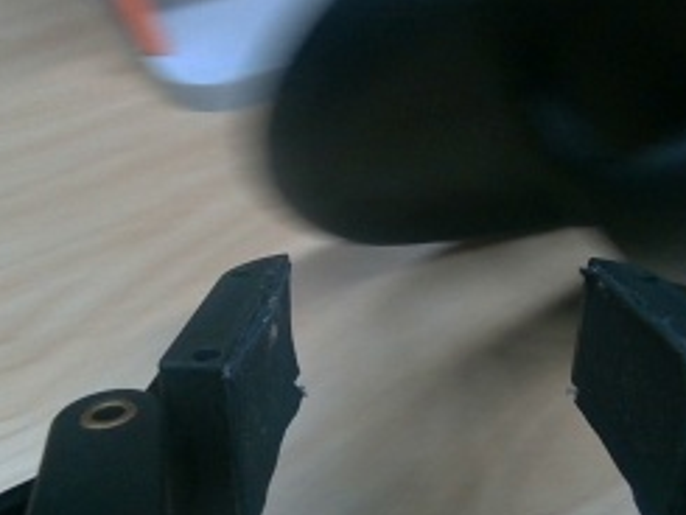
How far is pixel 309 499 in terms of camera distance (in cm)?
14.5

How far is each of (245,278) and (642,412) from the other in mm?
61

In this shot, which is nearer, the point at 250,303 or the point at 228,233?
the point at 250,303

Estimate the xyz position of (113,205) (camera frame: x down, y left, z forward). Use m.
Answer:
(-0.017, 0.077, 0.210)

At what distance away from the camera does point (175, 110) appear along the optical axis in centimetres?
24.1

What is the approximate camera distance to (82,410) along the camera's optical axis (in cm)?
7.1

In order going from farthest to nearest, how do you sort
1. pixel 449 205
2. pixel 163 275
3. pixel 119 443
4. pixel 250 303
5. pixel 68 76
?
pixel 68 76 > pixel 163 275 > pixel 449 205 > pixel 250 303 > pixel 119 443

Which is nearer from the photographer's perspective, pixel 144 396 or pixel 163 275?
pixel 144 396

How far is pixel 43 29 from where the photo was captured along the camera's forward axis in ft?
0.924

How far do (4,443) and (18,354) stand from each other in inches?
1.05

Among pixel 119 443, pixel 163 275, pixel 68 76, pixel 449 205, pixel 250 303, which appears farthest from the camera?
pixel 68 76

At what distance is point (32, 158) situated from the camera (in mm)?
227

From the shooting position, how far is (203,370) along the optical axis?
72 mm

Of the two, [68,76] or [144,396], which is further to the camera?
[68,76]

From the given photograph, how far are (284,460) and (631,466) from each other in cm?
9.1

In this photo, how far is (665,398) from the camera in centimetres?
7.4

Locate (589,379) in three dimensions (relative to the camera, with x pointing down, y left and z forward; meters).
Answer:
(0.020, -0.040, 0.096)

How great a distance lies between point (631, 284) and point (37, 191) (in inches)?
7.76

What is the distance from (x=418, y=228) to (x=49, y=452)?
0.102 meters

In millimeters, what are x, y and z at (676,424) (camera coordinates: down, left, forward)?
(21, -41, 71)

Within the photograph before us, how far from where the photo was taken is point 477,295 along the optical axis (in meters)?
0.181

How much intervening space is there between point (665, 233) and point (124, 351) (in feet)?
0.466

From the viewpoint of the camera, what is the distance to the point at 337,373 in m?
0.166
